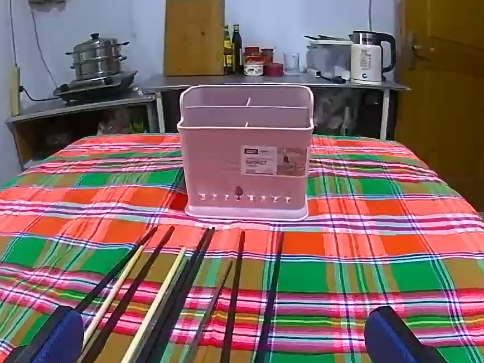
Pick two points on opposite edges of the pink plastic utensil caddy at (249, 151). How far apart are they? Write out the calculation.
Real size ≈ 13.7 cm
Edge pixels: (182, 151), (308, 152)
Apparent size = sqrt((308 - 182)^2 + (152 - 151)^2) = 126 px
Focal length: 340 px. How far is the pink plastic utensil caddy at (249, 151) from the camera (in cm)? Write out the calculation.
Distance = focal length * real size / apparent size = 340 * 13.7 / 126 = 37.0 cm
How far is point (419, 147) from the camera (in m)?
1.532
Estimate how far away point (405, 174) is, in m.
0.466
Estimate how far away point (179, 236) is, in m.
0.370
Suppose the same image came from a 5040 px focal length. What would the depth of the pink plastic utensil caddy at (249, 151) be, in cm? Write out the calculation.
Distance = focal length * real size / apparent size = 5040 * 13.7 / 126 = 548.0 cm
